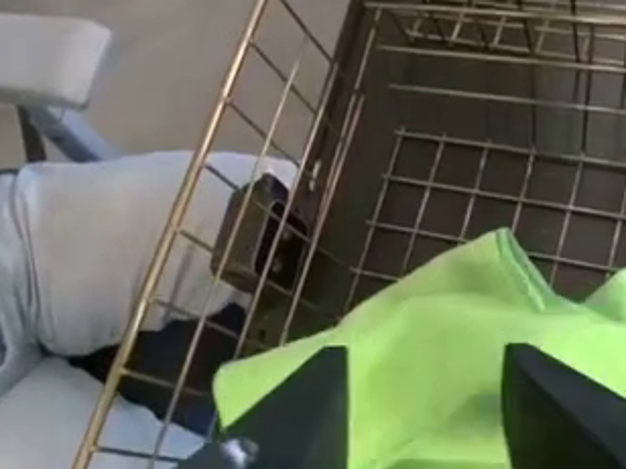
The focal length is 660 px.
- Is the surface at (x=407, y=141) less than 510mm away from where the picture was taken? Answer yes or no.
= Yes.
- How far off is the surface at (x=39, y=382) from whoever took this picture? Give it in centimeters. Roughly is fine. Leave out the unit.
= 64
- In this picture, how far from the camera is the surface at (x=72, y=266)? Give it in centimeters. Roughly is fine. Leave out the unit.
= 64
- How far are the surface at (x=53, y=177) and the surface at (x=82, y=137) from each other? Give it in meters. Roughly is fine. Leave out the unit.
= 0.05
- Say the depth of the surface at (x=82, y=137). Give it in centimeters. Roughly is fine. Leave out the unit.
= 71
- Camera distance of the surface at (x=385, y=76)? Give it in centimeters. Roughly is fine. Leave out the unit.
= 40
